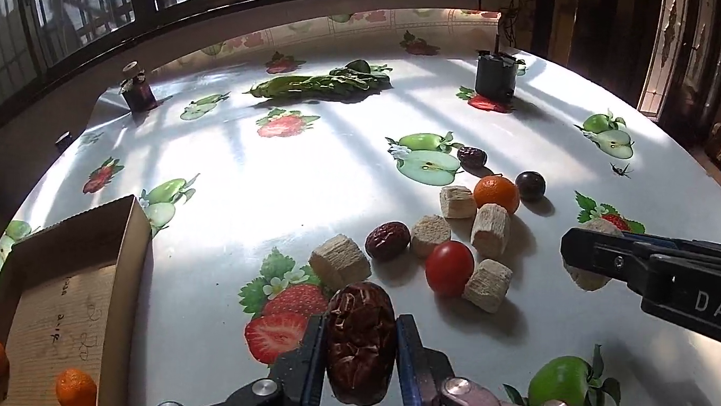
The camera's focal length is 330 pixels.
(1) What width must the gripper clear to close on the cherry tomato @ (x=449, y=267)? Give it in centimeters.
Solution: 2.6
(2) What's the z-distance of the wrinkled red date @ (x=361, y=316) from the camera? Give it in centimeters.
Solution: 11.2
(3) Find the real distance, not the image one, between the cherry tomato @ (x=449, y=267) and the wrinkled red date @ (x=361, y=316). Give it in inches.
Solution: 3.3
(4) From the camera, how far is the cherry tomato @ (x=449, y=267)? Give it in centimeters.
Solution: 17.7
